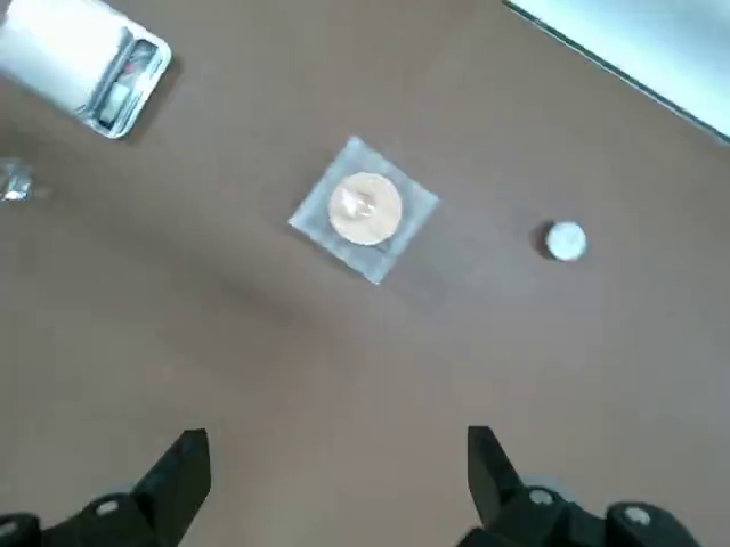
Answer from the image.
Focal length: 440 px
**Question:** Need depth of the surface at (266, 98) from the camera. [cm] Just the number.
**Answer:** 63.0

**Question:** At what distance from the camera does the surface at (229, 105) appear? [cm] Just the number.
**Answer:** 63.0

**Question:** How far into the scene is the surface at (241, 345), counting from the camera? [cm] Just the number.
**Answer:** 64.9

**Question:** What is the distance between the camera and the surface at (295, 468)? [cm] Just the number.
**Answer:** 65.9

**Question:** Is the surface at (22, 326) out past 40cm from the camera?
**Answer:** yep

